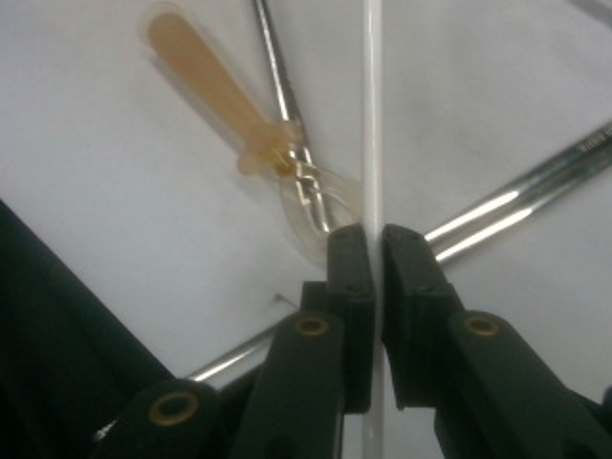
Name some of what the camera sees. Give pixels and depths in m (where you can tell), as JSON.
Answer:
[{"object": "white chopstick", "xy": [371, 115]}, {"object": "paired steel chopsticks", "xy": [563, 176], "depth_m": 0.149}]

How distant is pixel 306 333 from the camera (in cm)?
6.5

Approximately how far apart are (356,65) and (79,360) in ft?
0.52

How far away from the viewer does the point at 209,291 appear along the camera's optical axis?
158mm

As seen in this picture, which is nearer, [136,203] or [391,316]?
[391,316]

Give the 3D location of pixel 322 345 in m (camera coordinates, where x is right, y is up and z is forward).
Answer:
(0.003, -0.017, 0.062)

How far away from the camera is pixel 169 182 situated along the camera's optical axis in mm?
170

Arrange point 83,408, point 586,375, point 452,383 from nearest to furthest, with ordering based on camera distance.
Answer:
point 452,383 < point 586,375 < point 83,408

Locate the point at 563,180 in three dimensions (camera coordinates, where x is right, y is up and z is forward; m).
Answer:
(0.097, 0.018, 0.149)

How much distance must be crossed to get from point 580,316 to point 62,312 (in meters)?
0.19

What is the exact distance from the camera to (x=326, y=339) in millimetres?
63

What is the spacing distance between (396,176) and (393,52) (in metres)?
0.06

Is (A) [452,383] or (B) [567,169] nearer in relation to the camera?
(A) [452,383]

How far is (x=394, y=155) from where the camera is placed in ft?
0.53

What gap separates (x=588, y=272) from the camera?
14.1 cm

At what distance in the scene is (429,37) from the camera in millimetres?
170

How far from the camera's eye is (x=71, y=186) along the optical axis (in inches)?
6.87

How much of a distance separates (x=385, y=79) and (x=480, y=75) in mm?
39
